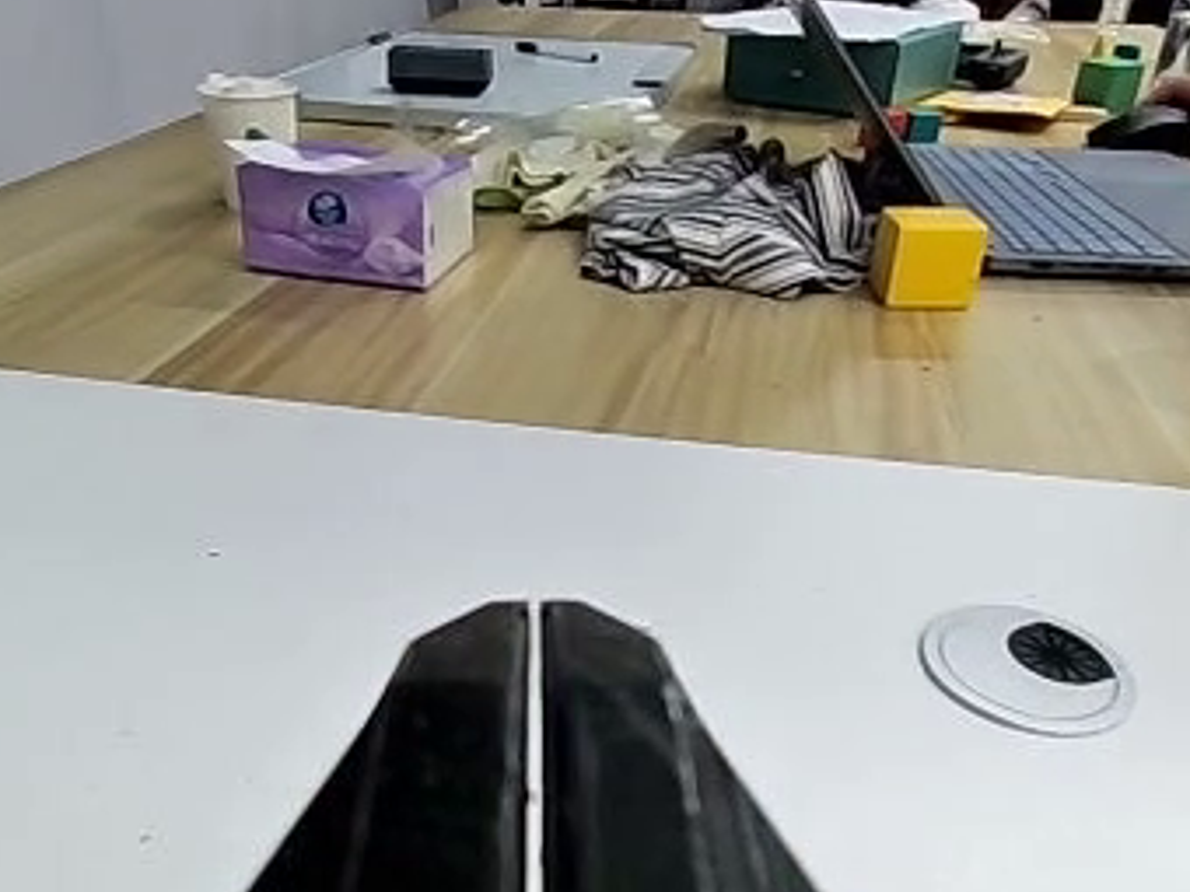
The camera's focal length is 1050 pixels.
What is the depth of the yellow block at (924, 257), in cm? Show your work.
Real size: about 5.4 cm
Endpoints: (876, 257), (981, 257)
Size in the image = 981 - 876 = 105 px
Depth = focal length * real size / size in the image = 1050 * 5.4 / 105 = 54.0 cm
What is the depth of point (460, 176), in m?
0.611
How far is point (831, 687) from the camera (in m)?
0.302
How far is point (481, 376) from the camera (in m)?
0.498
